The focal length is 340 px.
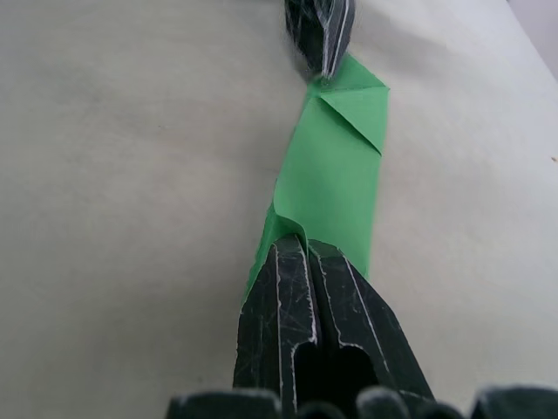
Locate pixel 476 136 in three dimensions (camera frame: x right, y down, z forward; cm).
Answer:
(10.3, -3.7, 17.8)

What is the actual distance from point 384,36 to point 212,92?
12.1 cm

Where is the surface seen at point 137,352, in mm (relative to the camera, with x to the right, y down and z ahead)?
(-31, 32, 75)

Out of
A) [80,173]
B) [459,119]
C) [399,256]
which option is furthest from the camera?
[459,119]

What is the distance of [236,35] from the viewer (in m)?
0.14

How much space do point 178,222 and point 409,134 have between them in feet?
0.36

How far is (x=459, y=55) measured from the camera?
8.68 inches

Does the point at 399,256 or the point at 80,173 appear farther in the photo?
the point at 399,256

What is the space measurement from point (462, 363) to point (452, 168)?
8.5 cm

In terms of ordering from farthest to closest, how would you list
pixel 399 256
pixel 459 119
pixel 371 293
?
1. pixel 459 119
2. pixel 399 256
3. pixel 371 293

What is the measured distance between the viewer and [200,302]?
85mm

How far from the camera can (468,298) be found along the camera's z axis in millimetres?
120

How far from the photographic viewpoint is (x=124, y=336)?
76 millimetres

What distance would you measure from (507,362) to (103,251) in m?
0.13

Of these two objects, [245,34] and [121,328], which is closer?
[121,328]

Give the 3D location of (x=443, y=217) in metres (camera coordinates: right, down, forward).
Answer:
(0.065, 0.004, 0.136)

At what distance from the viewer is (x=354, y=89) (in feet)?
0.51

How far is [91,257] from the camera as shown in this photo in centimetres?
8.2

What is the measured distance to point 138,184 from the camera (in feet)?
0.31

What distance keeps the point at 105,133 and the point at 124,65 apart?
2.9cm

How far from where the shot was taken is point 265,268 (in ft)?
0.29

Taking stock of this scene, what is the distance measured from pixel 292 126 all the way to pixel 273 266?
0.06 meters

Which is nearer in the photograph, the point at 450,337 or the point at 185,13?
the point at 450,337
